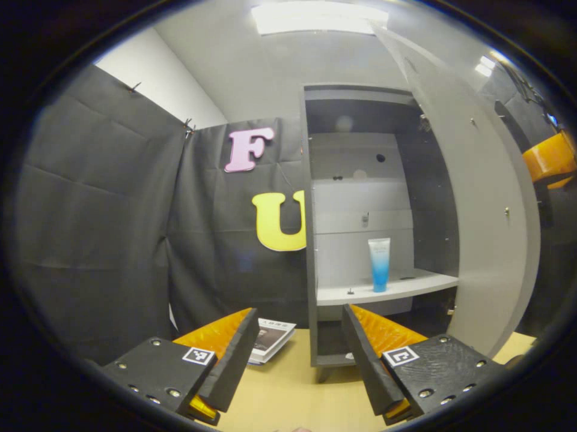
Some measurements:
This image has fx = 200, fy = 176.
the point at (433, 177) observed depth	46.0 cm
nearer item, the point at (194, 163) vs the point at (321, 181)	the point at (321, 181)
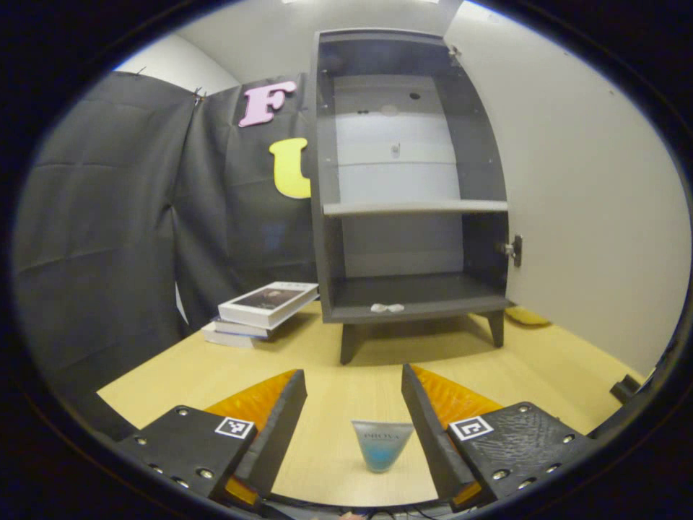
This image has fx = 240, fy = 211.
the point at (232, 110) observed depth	87.9 cm
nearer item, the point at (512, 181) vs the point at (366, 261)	the point at (512, 181)
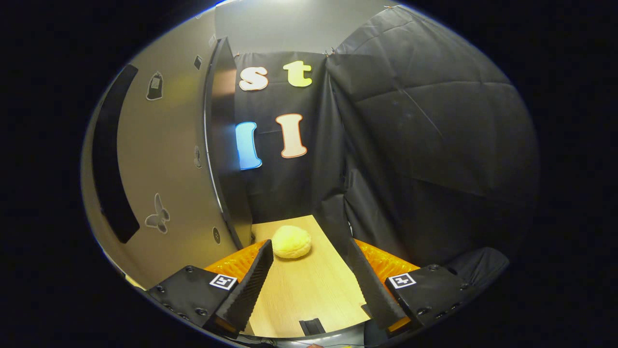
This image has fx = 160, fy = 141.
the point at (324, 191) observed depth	100.9 cm
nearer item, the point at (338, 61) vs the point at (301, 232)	the point at (301, 232)
